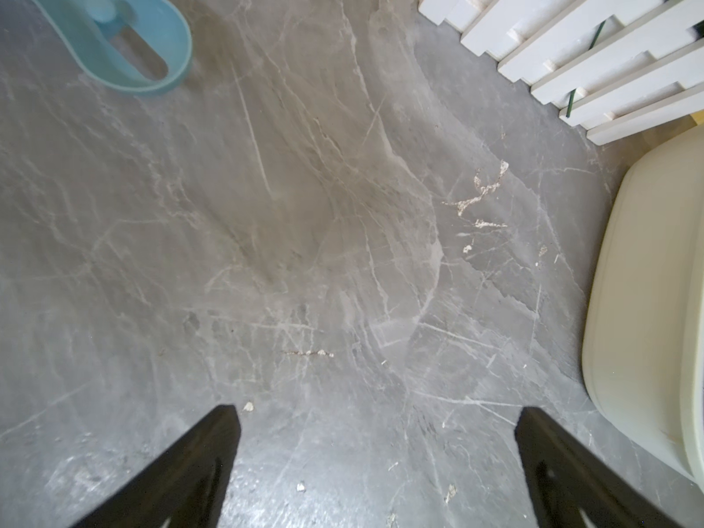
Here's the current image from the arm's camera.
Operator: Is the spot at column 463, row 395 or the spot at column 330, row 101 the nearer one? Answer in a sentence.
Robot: The spot at column 330, row 101 is closer to the camera.
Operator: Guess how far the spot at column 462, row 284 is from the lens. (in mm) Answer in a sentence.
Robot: That's 197 millimetres.
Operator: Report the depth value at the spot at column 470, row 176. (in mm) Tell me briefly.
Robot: 201 millimetres from the camera.
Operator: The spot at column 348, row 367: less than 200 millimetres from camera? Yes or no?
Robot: Yes.
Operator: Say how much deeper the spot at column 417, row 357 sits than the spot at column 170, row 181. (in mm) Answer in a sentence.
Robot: The spot at column 417, row 357 is farther by 41 millimetres.
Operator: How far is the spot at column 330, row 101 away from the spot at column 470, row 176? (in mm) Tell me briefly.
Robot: Roughly 105 millimetres.
